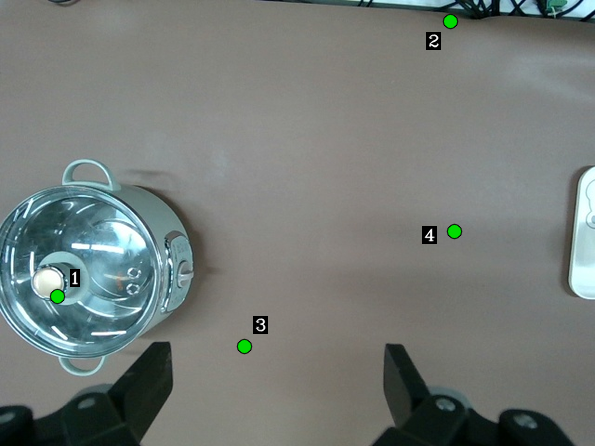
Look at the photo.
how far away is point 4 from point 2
34.0 cm
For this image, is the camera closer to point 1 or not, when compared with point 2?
Yes
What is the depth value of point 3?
63.1 cm
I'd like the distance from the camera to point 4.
60.3 cm
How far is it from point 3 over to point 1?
30.4 cm
